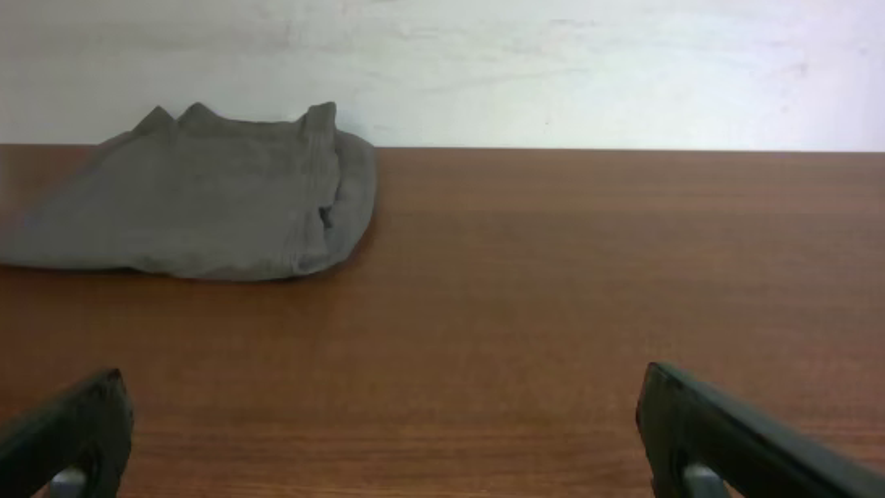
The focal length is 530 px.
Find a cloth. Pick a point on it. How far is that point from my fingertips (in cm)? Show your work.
Where the fingertips would meet: pixel (384, 393), depth ~ 9.5 cm
Cloth: pixel (212, 198), depth ~ 47.0 cm
Forward = object depth - fingertip depth = 47.0 - 9.5 = 37.5 cm
Right of the fingertips ~ -15.7 cm
Down from the fingertips ~ -4.2 cm
Straight-line distance = sqrt(forward**2 + right**2 + down**2) = sqrt(37.5**2 + (-15.7)**2 + (-4.2)**2) = 40.9 cm
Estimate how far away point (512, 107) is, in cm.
60.4
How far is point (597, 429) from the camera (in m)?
0.288
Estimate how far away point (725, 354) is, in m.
0.335
